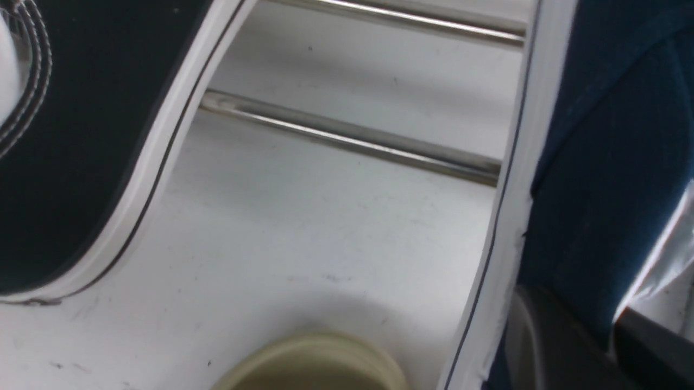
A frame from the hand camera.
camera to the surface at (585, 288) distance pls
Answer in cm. approximately 9.8 centimetres
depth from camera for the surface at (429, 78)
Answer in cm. approximately 27.1 centimetres
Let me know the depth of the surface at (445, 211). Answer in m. approximately 0.252 metres
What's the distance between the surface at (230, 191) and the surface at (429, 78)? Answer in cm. approximately 12.5 centimetres
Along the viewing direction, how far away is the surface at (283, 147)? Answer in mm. approximately 271 millimetres
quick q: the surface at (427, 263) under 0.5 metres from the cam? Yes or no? yes
